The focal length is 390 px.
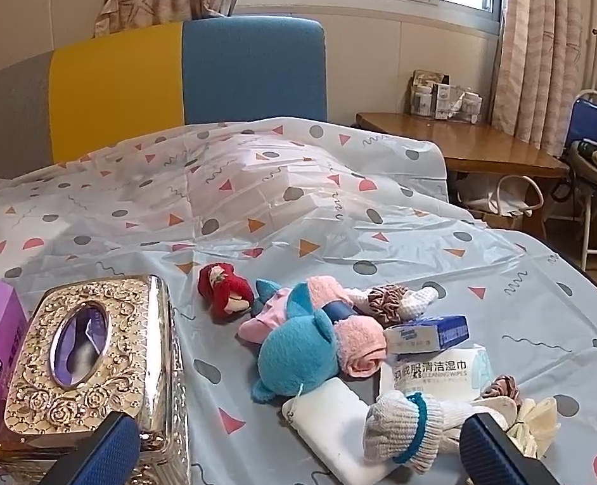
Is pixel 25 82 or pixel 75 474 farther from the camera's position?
pixel 25 82

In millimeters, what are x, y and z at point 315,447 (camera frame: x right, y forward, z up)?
(13, 264, -153)

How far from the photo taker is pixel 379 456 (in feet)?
0.756

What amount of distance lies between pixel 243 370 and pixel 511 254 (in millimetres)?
429

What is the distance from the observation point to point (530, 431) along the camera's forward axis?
0.244 metres

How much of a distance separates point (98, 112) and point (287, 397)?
0.918 metres

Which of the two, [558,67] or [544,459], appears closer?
[544,459]

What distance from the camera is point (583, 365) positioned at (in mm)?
337

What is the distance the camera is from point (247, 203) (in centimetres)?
59.9

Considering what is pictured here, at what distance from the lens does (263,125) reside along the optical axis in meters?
0.854

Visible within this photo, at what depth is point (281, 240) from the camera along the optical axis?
1.659 ft

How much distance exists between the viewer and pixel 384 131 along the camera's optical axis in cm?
108.7

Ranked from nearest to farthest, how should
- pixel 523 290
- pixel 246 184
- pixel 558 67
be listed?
pixel 523 290
pixel 246 184
pixel 558 67

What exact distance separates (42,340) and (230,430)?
160mm

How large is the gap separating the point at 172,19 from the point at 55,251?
2.702 feet

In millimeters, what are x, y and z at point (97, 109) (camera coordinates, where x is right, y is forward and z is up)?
(-524, 896, 370)

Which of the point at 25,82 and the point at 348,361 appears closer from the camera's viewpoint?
the point at 348,361

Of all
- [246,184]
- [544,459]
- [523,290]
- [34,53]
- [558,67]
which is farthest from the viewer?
[558,67]

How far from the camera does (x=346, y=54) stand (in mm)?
1247

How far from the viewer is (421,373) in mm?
309

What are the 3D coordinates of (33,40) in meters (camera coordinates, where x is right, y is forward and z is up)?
(-0.869, 0.952, 0.718)

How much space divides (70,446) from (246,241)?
408mm

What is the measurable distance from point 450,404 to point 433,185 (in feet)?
2.138
